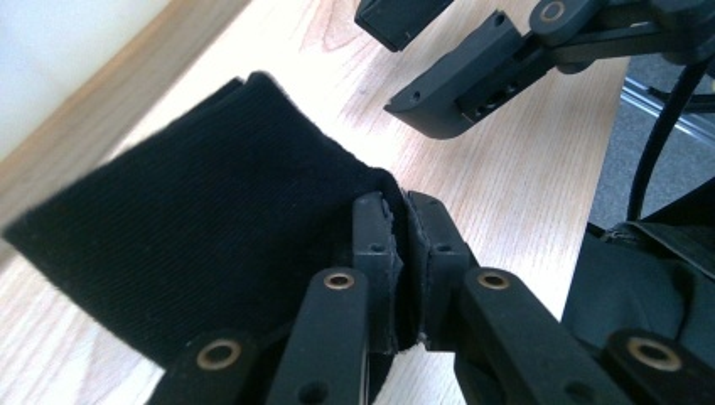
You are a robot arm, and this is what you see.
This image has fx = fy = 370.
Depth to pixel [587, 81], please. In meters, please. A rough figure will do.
About 0.18 m from the camera.
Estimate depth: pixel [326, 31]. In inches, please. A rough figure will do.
I'd estimate 7 in.
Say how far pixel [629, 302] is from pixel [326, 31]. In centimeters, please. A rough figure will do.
23 cm or so.
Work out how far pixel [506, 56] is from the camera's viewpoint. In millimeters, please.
It's about 88 mm away.
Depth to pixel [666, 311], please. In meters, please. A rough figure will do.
It's 0.22 m away.
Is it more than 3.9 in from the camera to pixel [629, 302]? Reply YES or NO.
YES.
